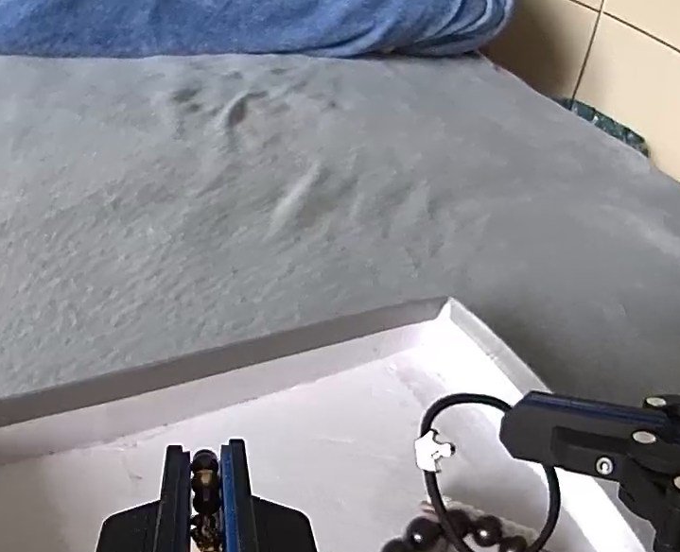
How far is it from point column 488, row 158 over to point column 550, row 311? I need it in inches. 11
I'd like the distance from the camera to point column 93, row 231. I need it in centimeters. 36
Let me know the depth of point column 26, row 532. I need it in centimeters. 18
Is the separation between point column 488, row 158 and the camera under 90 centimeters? yes
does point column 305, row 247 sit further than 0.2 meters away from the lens yes
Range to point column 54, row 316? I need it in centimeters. 29
